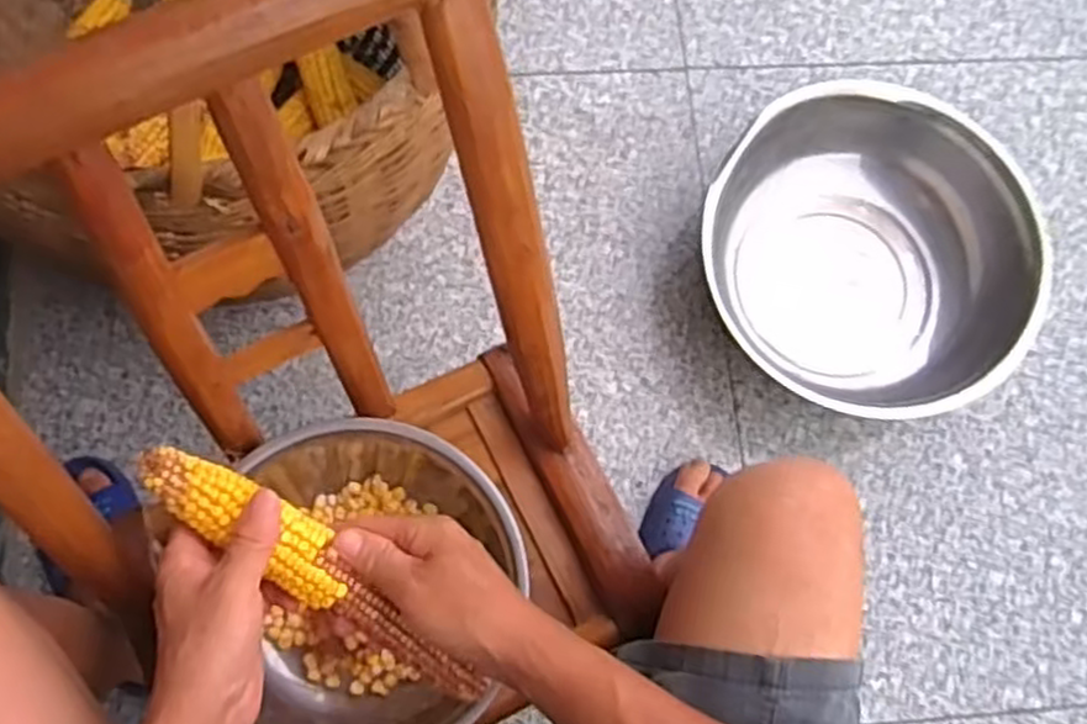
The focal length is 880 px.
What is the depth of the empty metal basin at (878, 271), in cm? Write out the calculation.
Opposite edges: (701, 249), (1052, 249)
Actual size ≈ 39.5 cm
Size in pixels = 1052 - 701 = 351 px
Depth = focal length · actual size / size in pixels = 880 · 39.5 / 351 = 99.0 cm
